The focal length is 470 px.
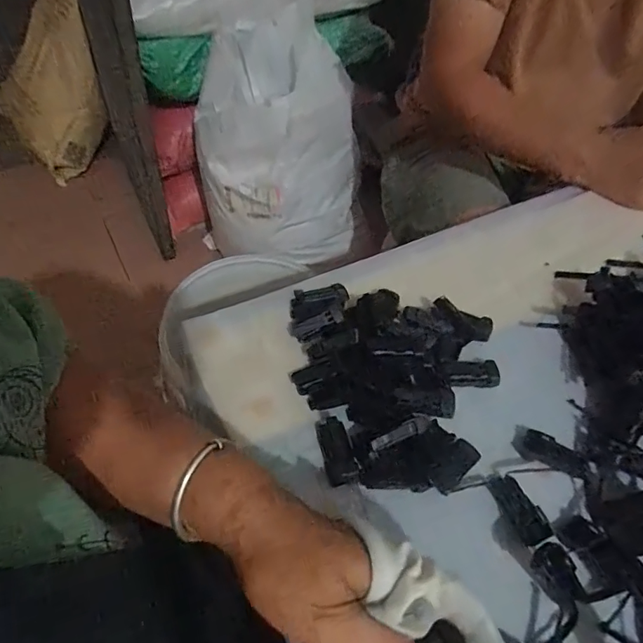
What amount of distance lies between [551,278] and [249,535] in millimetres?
410

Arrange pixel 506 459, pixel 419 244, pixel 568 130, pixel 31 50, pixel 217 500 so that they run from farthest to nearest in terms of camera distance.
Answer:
pixel 31 50 → pixel 568 130 → pixel 419 244 → pixel 506 459 → pixel 217 500

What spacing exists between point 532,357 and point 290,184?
26.53 inches

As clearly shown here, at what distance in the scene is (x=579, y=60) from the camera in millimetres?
720

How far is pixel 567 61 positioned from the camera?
719 millimetres

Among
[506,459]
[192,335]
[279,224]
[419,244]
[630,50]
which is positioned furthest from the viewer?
[279,224]

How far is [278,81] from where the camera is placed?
3.332ft

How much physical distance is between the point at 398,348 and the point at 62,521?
252 mm

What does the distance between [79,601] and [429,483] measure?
230 millimetres

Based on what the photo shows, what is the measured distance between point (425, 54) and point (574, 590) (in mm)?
721

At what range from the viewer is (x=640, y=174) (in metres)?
0.56

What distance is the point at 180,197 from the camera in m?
1.25

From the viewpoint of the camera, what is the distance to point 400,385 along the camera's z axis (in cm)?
37.0

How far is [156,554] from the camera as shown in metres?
0.27

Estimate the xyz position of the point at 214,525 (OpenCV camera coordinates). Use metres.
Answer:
(-0.056, 0.105, 0.241)

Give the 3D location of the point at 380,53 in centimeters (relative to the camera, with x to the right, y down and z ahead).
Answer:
(14.2, -65.9, 117.5)

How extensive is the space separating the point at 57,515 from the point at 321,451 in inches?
7.37

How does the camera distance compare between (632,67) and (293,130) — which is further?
(293,130)

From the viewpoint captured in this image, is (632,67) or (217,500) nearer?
(217,500)

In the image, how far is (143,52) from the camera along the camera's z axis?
94.0cm

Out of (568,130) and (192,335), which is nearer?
(192,335)

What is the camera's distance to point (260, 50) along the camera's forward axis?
0.98 metres

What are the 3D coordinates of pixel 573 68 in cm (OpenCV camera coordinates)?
(37.6, -38.0, 72.8)
